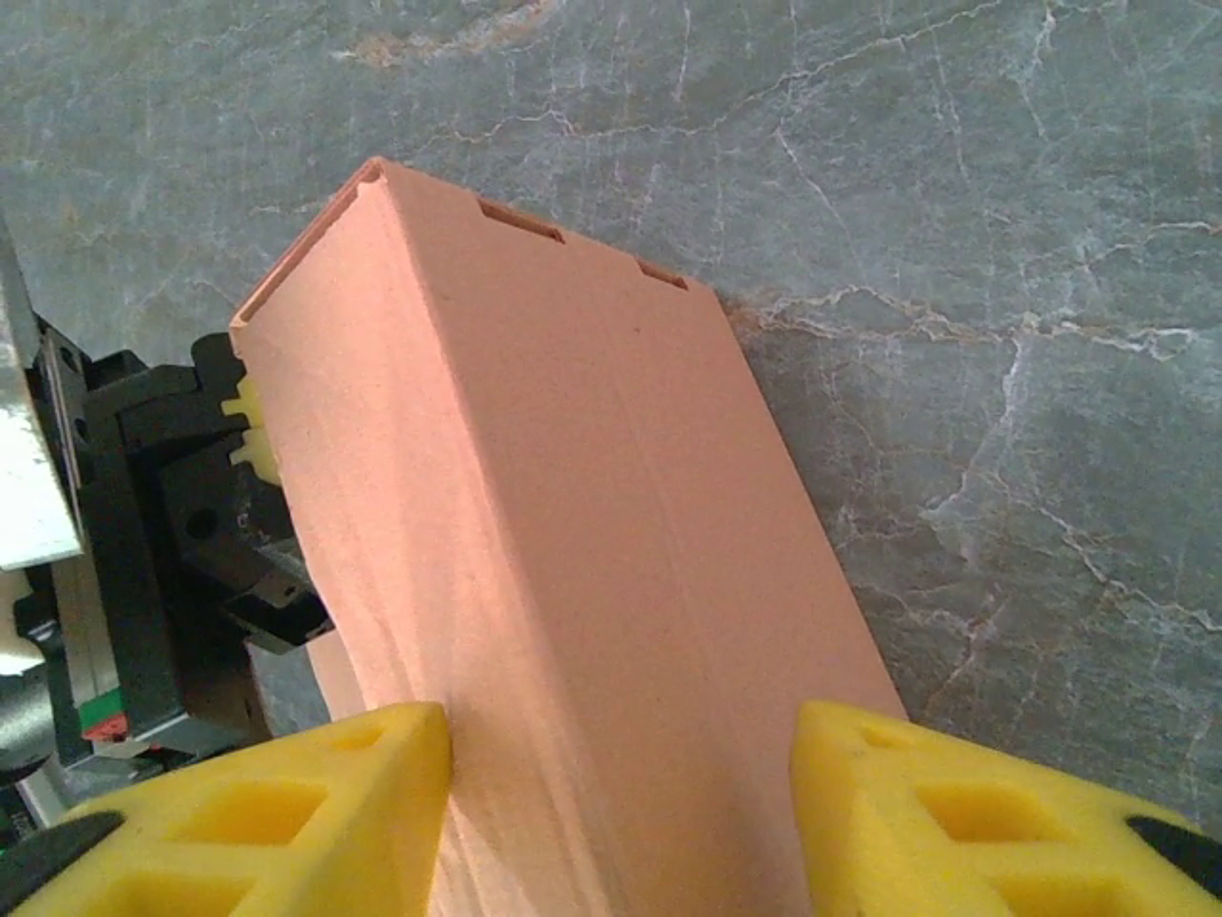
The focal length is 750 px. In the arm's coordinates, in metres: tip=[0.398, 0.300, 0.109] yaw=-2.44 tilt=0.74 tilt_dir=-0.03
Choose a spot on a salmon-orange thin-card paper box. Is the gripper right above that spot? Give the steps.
Salmon-orange thin-card paper box: pixel (562, 535)
Spot straight below the gripper: (621, 733)
Gap right in the picture ~ -0.006 m
Gap up in the picture ~ 0.025 m
Picture right, in the arm's axes = (cos(yaw), sin(yaw)) = (cos(-2.44), sin(-2.44)) = (-0.764, -0.645)
Picture up, in the arm's axes = (-sin(yaw), cos(yaw)) = (0.645, -0.764)
Move = gap right * picture right + gap up * picture up = -0.006 * (-0.764, -0.645) + 0.025 * (0.645, -0.764) = (0.021, -0.015) m
Goal = tip + move = (0.398, 0.300) + (0.021, -0.015) = (0.419, 0.285) m
Length of the move = sqrt(0.021**2 + (-0.015)**2) = 0.026 m
Lined up (within 0.02 m)? 0.026 >= 0.02, so no
